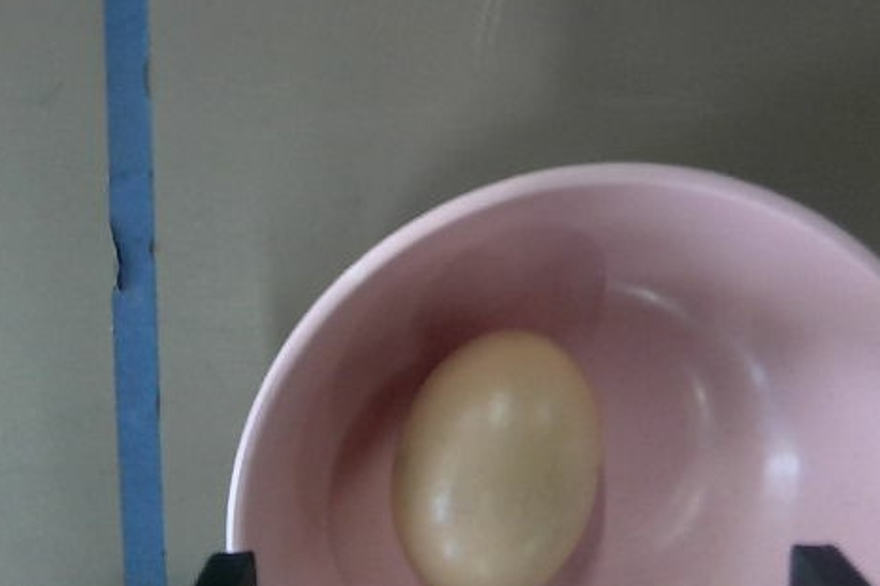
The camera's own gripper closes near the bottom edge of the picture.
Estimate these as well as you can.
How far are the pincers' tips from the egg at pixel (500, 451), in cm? It measures 2.3 cm.
